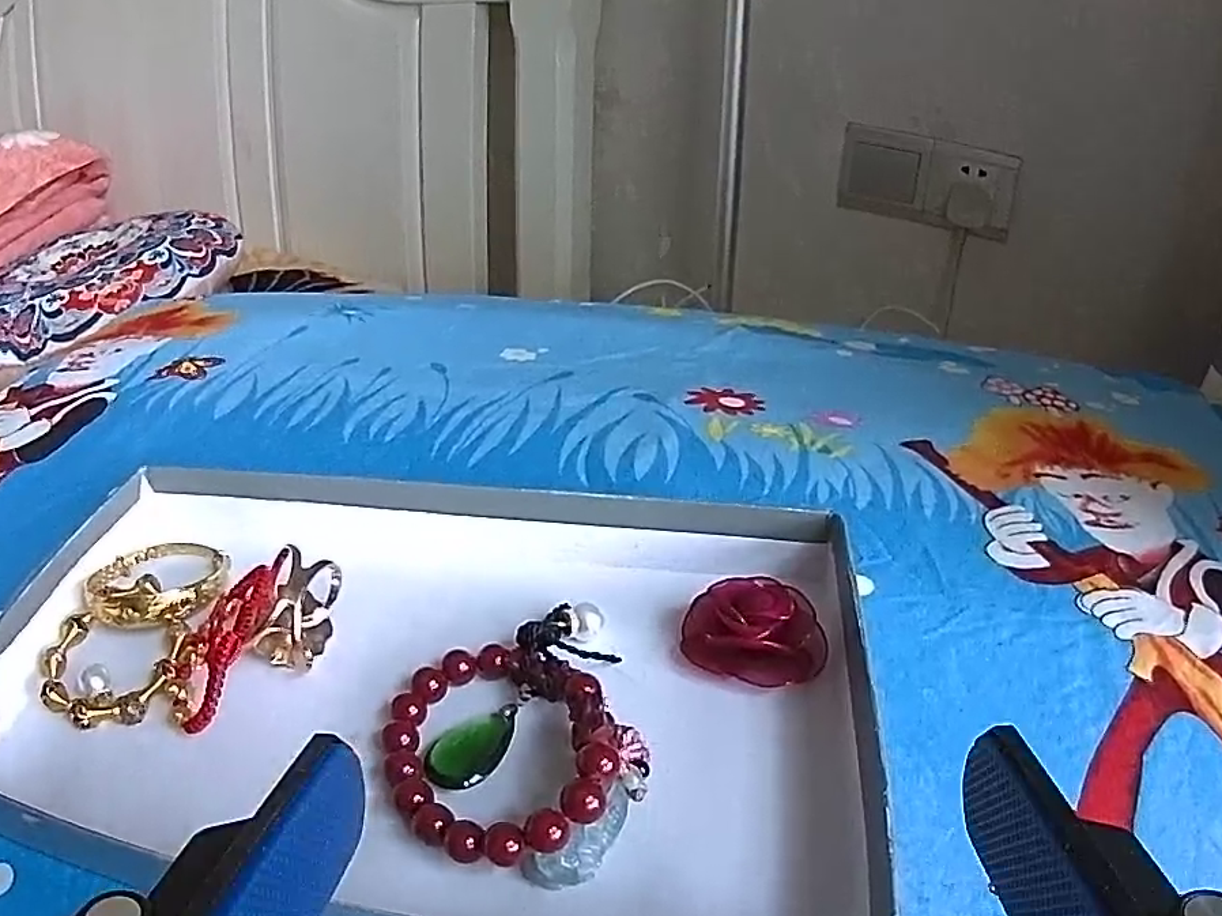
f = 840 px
Give me the depth of the red rose seen at 754,629. Answer: 262 mm
Does the red rose seen at 754,629 measure less than 80 mm from side to side? Answer: yes
